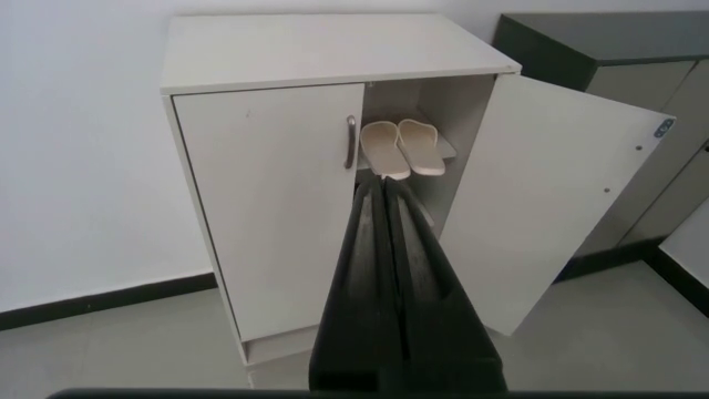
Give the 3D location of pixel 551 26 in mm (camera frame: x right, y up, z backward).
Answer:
(388, 347, -709)

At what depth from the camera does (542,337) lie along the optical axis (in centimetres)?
103.9

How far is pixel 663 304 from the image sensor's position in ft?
3.779

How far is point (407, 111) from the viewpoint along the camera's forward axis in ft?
2.762

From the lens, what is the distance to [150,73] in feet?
2.077

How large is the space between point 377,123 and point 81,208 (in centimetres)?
64.4

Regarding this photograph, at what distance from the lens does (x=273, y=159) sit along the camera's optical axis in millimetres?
498

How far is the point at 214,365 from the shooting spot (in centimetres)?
89.8

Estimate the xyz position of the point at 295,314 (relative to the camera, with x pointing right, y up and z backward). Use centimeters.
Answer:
(-12.6, -24.1, -79.1)

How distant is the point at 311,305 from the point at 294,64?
51.4 cm

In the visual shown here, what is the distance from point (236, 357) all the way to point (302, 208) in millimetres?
549

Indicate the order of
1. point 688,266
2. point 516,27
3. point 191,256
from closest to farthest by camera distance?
point 516,27, point 191,256, point 688,266

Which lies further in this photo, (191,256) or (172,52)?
(191,256)

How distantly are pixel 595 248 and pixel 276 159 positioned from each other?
1023 mm

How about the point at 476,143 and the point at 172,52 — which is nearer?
the point at 172,52

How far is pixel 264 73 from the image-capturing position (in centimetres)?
43.8

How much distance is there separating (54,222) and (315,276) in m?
0.569

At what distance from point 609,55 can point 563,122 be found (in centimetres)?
18.0

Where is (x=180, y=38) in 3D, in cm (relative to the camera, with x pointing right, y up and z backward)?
(-24.4, 23.2, -51.0)

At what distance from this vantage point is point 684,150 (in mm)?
853

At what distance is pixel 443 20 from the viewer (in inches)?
26.82

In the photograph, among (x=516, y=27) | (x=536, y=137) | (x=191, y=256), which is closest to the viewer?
(x=536, y=137)

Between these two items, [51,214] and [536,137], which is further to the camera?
[51,214]
